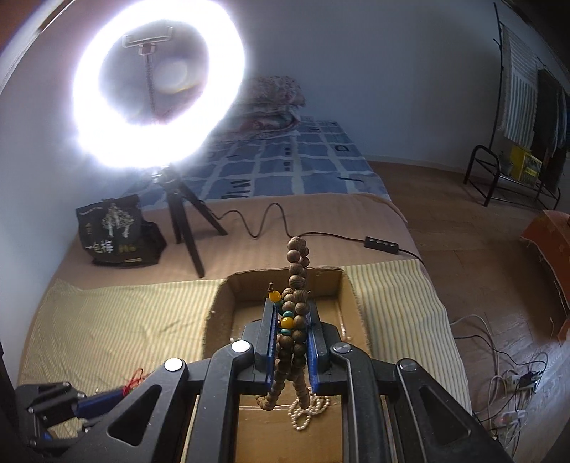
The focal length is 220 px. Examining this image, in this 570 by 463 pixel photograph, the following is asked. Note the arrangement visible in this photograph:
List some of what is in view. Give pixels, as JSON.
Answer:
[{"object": "pale bead string", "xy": [310, 410]}]

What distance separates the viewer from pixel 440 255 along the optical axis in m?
0.808

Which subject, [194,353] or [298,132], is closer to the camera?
[194,353]

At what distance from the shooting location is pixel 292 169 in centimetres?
71.0

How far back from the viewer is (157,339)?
0.281m

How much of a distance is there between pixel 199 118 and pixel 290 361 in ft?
0.977

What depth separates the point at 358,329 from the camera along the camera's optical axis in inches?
9.21

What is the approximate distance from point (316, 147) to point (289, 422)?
0.937 metres

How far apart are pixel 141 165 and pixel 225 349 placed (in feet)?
1.047

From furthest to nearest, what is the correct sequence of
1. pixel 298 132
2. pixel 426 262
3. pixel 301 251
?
pixel 298 132
pixel 426 262
pixel 301 251

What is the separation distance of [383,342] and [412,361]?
0.772ft

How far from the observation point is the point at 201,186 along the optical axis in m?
0.664

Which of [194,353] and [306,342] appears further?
[194,353]

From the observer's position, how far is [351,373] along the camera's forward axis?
0.065 m

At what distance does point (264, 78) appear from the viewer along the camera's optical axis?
79.9cm

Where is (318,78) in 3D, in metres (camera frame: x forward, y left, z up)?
(1.130, -0.208, 1.119)

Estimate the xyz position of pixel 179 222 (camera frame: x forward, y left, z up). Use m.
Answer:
(0.344, 0.185, 0.043)

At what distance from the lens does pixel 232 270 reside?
15.17 inches
